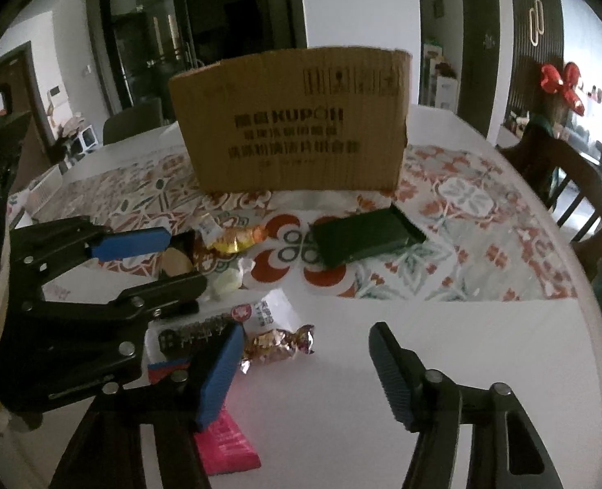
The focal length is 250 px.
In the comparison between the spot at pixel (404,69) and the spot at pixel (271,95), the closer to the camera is the spot at pixel (404,69).
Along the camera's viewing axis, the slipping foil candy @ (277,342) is 5 inches out.
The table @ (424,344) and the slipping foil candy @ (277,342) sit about 4 inches from each other.
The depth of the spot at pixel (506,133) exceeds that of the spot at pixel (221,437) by 55 inches.
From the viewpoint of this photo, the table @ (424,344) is 6 inches away.
